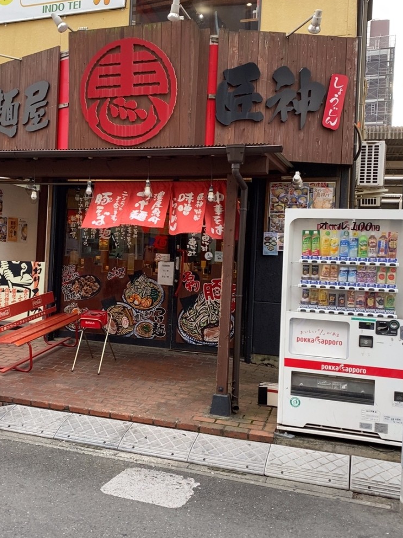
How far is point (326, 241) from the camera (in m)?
5.793
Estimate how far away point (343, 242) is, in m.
5.730
